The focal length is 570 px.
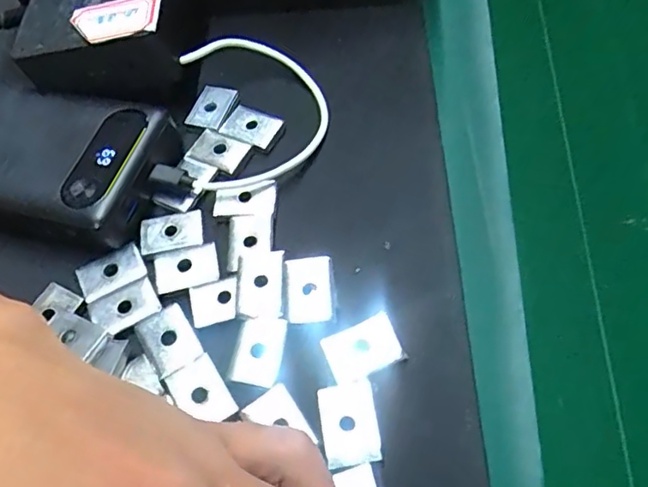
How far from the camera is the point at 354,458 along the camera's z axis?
0.20 metres

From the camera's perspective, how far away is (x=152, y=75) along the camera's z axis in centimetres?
29.8

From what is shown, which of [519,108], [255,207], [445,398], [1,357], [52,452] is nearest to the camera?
[52,452]

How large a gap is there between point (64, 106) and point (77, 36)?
34 millimetres

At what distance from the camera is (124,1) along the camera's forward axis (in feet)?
0.91

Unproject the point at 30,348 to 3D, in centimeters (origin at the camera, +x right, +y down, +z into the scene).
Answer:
(-9.4, 3.4, 18.1)

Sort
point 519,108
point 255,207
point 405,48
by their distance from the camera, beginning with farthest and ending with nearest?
point 519,108
point 405,48
point 255,207

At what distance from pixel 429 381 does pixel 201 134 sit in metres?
0.17

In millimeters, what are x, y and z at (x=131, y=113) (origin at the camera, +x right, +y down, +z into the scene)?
(-92, -62, 272)

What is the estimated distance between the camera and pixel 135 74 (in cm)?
29.1

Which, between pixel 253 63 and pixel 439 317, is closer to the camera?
pixel 439 317

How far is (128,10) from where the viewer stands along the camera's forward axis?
273 mm

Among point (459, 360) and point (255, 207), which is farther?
point (255, 207)

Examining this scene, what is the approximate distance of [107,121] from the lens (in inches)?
10.52

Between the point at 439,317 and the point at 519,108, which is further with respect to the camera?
the point at 519,108

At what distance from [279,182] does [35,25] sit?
0.15 m

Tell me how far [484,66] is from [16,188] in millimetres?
240

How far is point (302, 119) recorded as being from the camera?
29.6cm

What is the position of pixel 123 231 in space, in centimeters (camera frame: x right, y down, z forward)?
(-9.1, -0.5, 25.8)

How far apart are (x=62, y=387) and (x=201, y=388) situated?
57 mm

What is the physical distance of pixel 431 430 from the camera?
20.7 cm

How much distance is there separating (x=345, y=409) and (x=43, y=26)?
9.45 inches

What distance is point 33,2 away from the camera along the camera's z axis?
0.30 m
